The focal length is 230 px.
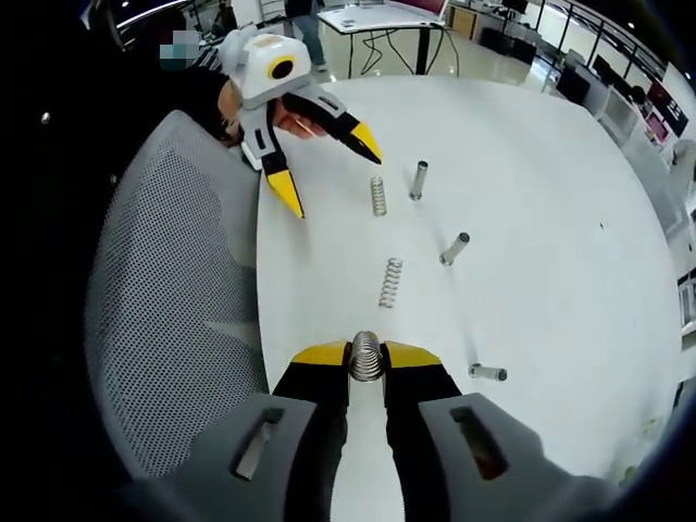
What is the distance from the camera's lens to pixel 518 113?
404mm

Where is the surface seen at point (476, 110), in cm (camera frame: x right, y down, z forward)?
(27.2, -32.0, 40.1)

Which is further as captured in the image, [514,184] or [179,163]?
[514,184]

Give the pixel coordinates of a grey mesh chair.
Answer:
(173,295)

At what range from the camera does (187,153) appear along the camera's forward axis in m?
0.205

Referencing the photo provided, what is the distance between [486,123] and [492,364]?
457mm

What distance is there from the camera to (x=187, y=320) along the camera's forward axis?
0.180 meters

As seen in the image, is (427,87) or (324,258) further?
(427,87)

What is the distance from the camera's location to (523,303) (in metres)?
0.223

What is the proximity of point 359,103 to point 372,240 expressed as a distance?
326 mm

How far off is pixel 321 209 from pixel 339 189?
0.040m

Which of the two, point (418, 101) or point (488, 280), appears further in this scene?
point (418, 101)

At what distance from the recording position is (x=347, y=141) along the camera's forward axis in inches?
8.93

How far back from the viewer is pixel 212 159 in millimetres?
243

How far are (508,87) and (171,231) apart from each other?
2.940 ft

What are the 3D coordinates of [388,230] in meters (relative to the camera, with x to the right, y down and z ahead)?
(0.038, -0.026, 0.274)

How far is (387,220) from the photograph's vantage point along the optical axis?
0.281m

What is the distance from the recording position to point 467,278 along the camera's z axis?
0.795 feet
